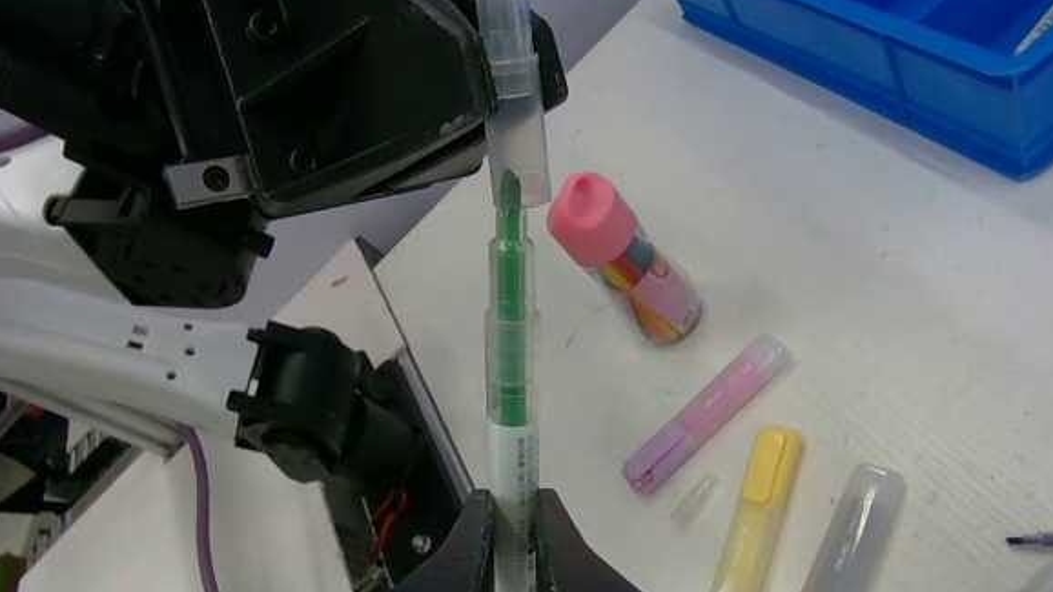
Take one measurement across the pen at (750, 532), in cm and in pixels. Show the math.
Actual size ≈ 2.2 cm
Edges: (730, 526), (774, 539)
Size in pixels = √((774 - 730)² + (539 - 526)²) = 46 px
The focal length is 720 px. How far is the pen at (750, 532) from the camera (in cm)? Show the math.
Distance = focal length × actual size / size in pixels = 720 × 2.2 / 46 = 34.4 cm
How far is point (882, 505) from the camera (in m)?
0.34
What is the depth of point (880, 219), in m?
0.41
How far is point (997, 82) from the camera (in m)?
0.33
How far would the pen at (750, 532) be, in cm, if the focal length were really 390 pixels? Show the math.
Distance = focal length × actual size / size in pixels = 390 × 2.2 / 46 = 18.7 cm
